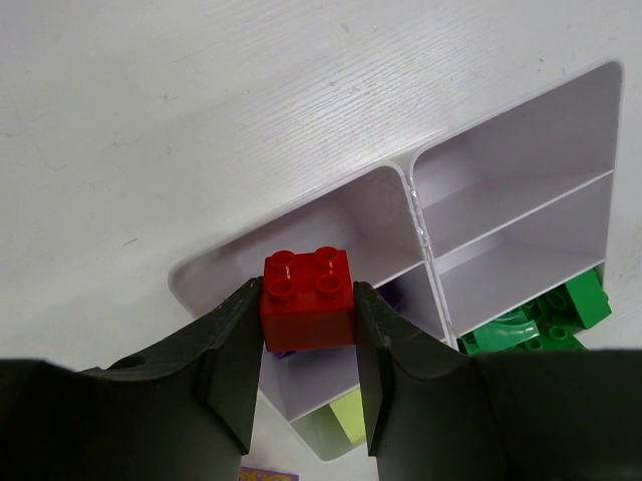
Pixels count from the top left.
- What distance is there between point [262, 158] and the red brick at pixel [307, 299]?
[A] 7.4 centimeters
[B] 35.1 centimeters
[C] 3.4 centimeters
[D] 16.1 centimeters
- D
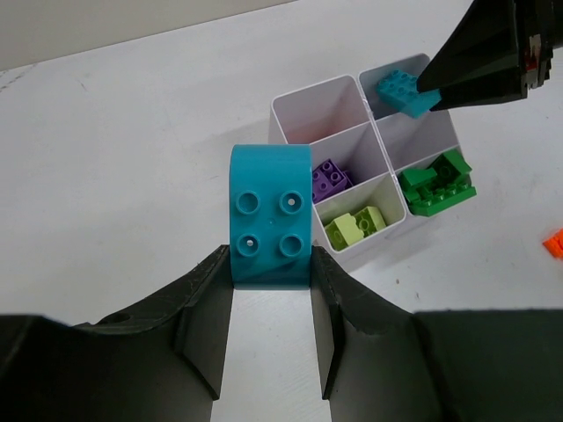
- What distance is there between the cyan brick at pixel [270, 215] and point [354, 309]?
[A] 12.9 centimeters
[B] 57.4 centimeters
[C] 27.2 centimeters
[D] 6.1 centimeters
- D
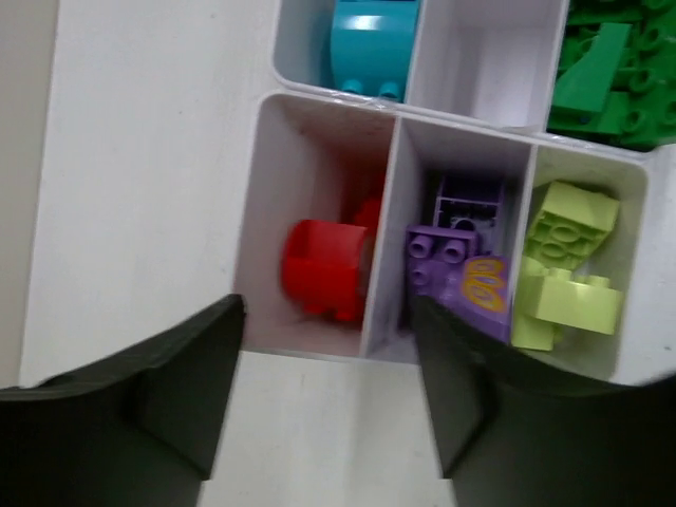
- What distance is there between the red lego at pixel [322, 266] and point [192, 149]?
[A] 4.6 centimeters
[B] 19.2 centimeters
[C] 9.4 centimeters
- B
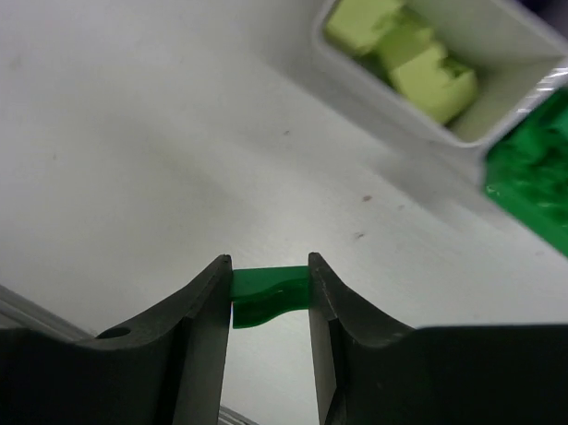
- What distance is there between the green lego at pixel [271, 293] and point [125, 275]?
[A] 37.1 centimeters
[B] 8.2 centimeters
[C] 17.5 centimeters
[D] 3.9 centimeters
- C
